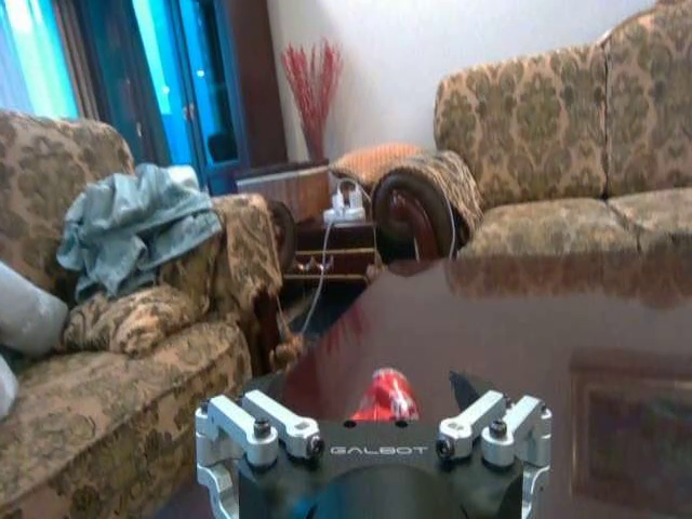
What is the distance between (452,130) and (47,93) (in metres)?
3.029

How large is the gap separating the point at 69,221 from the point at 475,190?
158.5cm

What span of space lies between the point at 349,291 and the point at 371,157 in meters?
0.584

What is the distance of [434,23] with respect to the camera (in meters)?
2.018

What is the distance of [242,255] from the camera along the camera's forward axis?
1.001 meters

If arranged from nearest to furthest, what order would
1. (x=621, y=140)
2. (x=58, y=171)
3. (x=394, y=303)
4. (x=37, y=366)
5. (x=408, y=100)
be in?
(x=394, y=303) → (x=37, y=366) → (x=58, y=171) → (x=621, y=140) → (x=408, y=100)

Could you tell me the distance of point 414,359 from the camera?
19.64 inches

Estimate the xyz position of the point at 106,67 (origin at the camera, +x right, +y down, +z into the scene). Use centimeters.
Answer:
(-190.1, -117.4, 272.1)

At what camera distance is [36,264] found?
101.9 centimetres

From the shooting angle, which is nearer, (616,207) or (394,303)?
(394,303)

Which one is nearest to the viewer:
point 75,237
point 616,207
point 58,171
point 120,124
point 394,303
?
point 394,303

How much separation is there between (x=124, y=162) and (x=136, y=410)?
931mm

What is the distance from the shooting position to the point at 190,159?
2499 mm

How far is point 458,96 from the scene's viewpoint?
5.811 ft

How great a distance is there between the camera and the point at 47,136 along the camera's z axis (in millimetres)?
1110

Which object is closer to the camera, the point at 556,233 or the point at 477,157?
the point at 556,233

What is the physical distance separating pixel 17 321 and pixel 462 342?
38.48 inches

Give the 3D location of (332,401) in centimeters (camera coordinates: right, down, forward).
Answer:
(-2.2, 12.8, 44.6)

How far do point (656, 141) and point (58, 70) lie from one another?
3.852m

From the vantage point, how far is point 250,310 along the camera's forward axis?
963mm

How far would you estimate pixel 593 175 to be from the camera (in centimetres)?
152.1

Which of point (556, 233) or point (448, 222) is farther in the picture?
point (448, 222)

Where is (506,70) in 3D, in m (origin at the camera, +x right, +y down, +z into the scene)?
(0.754, -0.708, 1.673)
